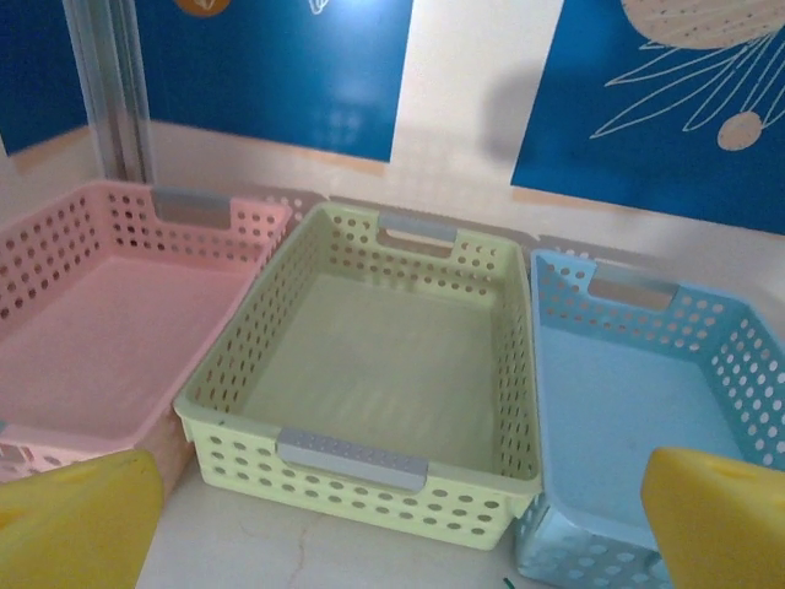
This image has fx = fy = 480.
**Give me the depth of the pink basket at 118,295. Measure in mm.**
Somewhere near 450 mm.

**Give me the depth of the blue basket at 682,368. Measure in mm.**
Somewhere near 473 mm.

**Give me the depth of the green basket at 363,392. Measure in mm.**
Somewhere near 391 mm.

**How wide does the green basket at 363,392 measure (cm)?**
That'd be about 20.6 cm.

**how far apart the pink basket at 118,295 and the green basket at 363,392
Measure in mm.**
I get 254 mm.

